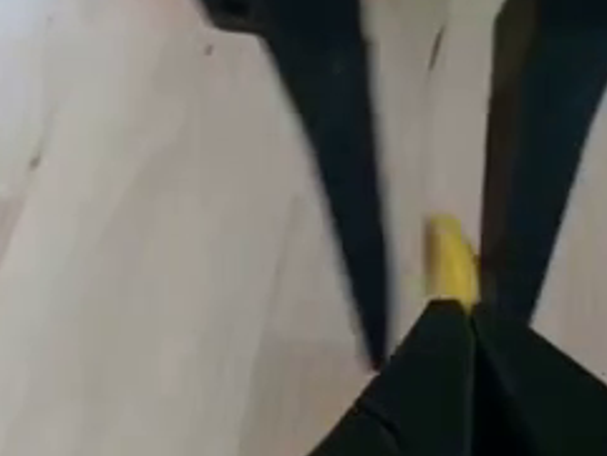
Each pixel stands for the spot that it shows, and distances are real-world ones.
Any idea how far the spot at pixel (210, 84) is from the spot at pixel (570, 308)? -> roughly 15.7 cm
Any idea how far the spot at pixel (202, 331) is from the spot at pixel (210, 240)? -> roughly 3.3 cm
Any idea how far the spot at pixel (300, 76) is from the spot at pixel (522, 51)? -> roughly 3.7 cm
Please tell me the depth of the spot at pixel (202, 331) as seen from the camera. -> About 26.6 cm.
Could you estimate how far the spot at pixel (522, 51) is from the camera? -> It's about 13.0 cm away.
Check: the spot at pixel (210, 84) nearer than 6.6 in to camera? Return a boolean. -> False
